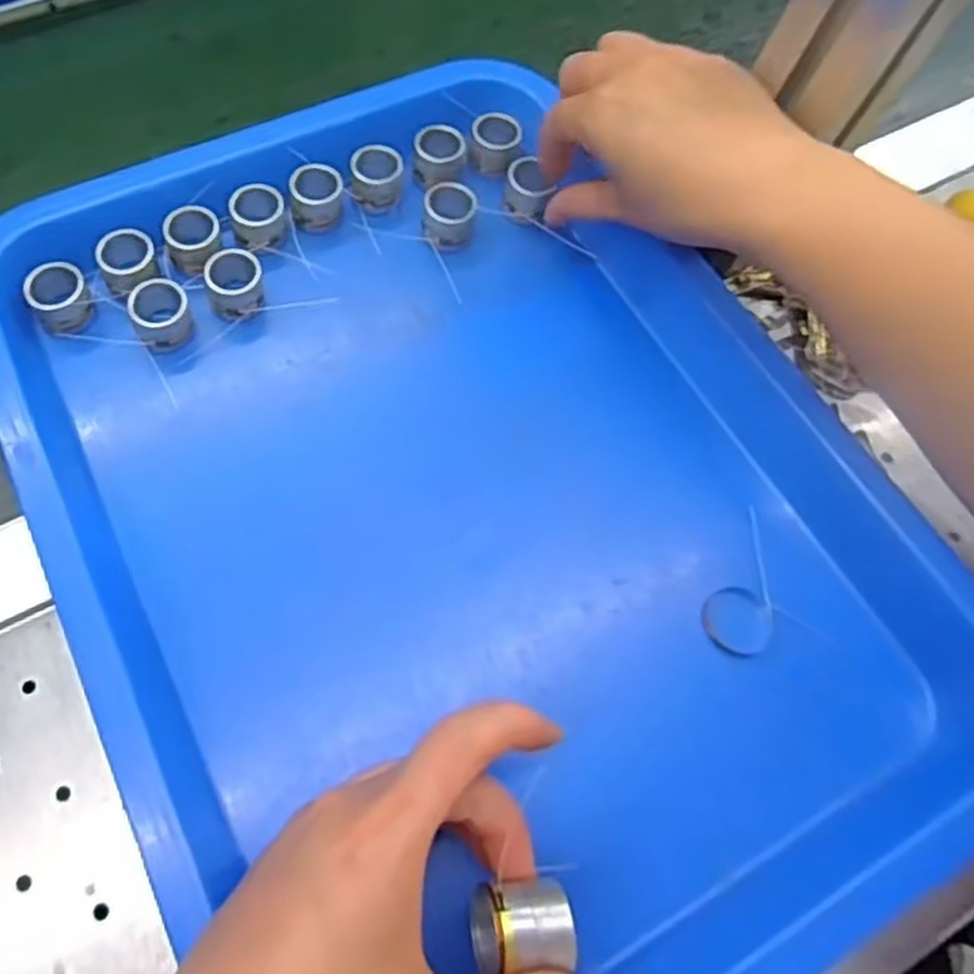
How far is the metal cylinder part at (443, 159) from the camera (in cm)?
42.1
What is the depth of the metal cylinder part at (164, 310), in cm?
37.0
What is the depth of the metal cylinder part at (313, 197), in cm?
40.4
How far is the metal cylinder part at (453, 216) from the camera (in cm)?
40.4
